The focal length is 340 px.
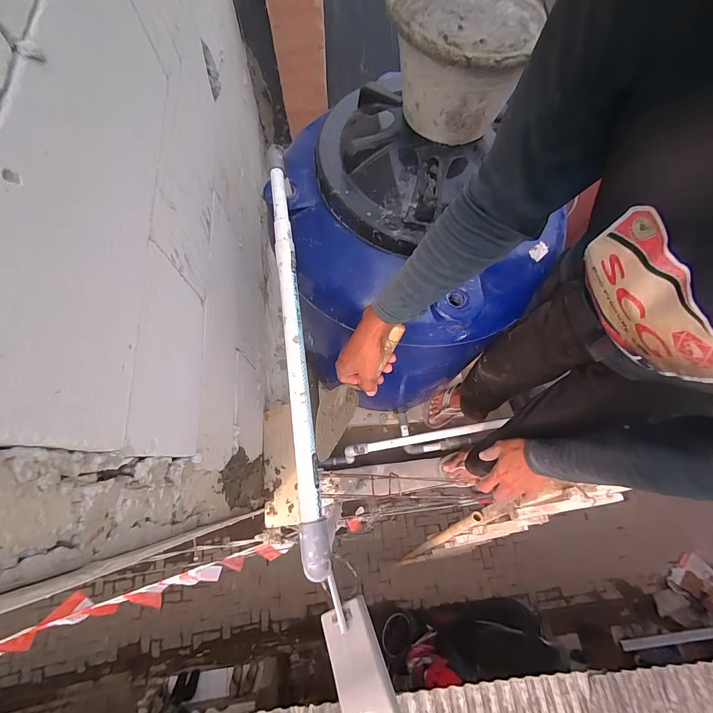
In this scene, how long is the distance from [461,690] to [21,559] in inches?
79.93

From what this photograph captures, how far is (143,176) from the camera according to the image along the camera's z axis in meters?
0.550

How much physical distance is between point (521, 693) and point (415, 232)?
210.3cm

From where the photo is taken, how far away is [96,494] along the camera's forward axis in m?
0.354

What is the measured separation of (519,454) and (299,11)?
1.371 meters

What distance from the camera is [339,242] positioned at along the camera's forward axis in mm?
629

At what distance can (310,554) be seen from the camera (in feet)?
1.269

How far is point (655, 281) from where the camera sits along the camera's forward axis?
244 mm

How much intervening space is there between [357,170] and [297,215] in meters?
0.142

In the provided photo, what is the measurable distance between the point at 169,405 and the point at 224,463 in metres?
0.177

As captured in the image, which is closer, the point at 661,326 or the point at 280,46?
the point at 661,326

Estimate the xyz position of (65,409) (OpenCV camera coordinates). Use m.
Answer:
(-0.262, 0.048, 0.305)

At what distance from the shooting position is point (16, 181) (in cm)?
27.4

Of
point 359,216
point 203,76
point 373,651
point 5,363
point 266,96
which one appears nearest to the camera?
point 5,363

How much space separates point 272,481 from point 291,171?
793mm

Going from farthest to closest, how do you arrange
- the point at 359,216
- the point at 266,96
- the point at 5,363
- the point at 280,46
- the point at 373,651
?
the point at 266,96 → the point at 280,46 → the point at 373,651 → the point at 359,216 → the point at 5,363

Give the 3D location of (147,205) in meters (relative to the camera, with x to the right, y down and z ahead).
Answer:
(-0.358, -0.258, 0.580)

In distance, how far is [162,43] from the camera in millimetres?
573

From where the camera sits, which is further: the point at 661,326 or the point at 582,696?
the point at 582,696

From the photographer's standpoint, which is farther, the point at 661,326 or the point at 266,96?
the point at 266,96

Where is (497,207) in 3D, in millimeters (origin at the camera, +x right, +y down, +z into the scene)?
(147, -156, 353)

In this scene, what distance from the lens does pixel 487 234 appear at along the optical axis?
40.0 centimetres

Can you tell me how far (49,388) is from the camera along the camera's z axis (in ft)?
0.955
